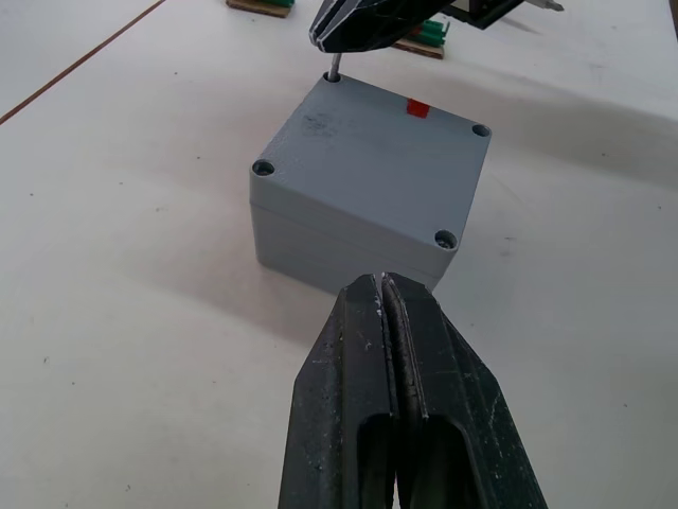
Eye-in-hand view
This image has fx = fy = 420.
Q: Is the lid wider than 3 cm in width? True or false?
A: true
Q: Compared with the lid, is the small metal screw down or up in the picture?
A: up
